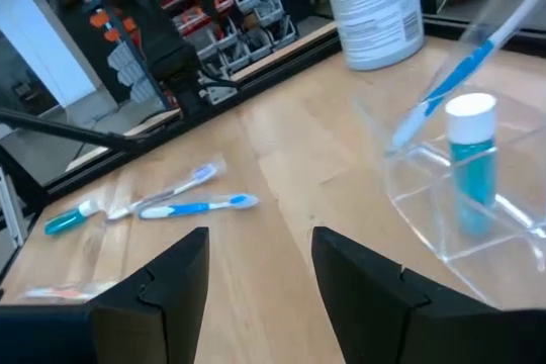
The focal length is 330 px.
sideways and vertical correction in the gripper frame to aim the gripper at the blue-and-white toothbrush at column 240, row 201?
1mm right, then 85mm down
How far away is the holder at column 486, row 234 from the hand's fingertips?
194mm
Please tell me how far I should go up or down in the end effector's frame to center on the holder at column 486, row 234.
51mm down
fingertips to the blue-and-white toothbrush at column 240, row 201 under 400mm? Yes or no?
Yes
